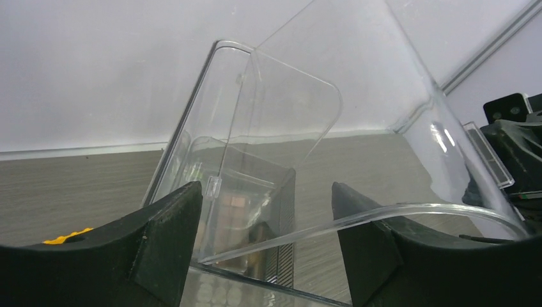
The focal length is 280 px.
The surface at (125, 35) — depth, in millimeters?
386 mm.
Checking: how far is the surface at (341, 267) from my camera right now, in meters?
0.559 m.
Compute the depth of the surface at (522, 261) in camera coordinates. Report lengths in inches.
1.6 in.
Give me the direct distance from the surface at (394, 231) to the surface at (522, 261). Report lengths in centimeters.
4.0 cm.
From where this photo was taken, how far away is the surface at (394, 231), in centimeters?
8.1 cm.
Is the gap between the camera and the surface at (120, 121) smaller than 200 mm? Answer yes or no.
No.
